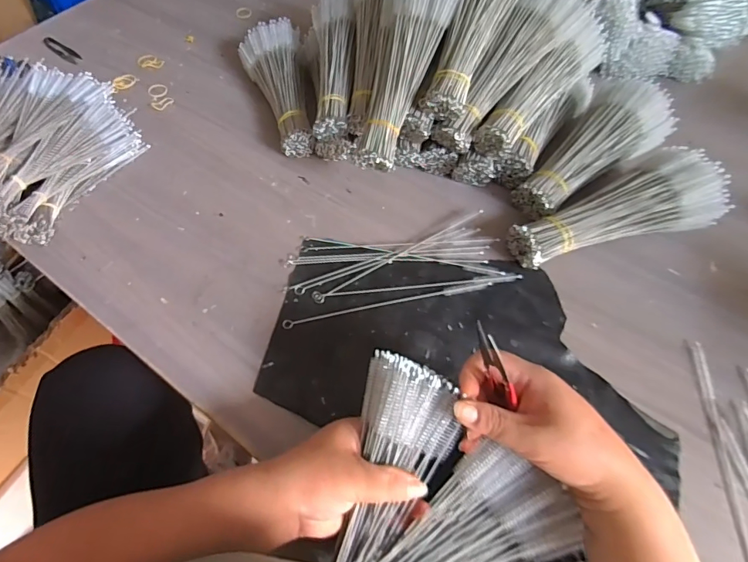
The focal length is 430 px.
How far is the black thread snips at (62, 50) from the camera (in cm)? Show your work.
Edge pixels: (42, 39), (80, 61)
Physical span: about 8.0 cm
Span in pixels = sqrt((80 - 42)^2 + (61 - 39)^2) = 44 px
Distance from the camera = focal length * physical span / span in pixels = 430 * 8.0 / 44 = 78.2 cm
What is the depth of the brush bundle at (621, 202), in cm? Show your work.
Edge pixels: (509, 229), (729, 177)
Physical span: about 25.8 cm
Span in pixels = sqrt((729 - 509)^2 + (229 - 177)^2) = 226 px
Distance from the camera = focal length * physical span / span in pixels = 430 * 25.8 / 226 = 49.1 cm
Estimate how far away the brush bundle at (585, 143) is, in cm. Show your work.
Edge pixels: (512, 195), (669, 97)
Physical span: about 23.3 cm
Span in pixels = sqrt((669 - 512)^2 + (195 - 97)^2) = 185 px
Distance from the camera = focal length * physical span / span in pixels = 430 * 23.3 / 185 = 54.2 cm
